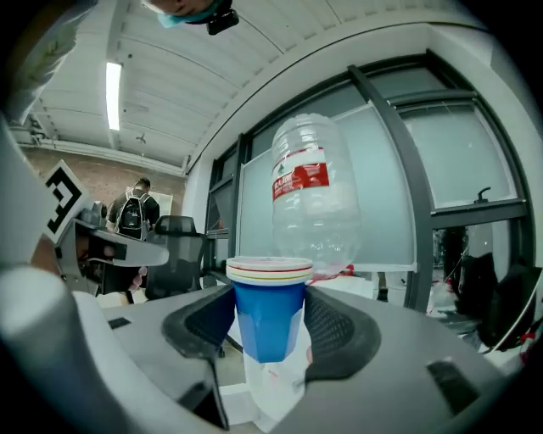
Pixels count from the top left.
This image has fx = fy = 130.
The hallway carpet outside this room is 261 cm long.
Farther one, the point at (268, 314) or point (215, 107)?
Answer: Point (215, 107)
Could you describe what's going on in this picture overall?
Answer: A gripper with dark jaws is holding a stack of cups, the front one blue, in a room that looks like an office. Behind it are a large clear plastic bottle with a red and white label and a row of dark-framed windows. A person wearing a backpack stands in the background near an office chair.
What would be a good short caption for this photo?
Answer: Gripper holding cups in an office
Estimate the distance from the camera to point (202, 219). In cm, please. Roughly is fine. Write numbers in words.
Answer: Two hundred twelve centimetres
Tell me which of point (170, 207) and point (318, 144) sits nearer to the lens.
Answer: Point (318, 144)
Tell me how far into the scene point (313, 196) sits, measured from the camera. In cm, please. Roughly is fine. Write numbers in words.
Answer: Twenty-five centimetres
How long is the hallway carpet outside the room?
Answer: The hallway carpet is 261 cm long.
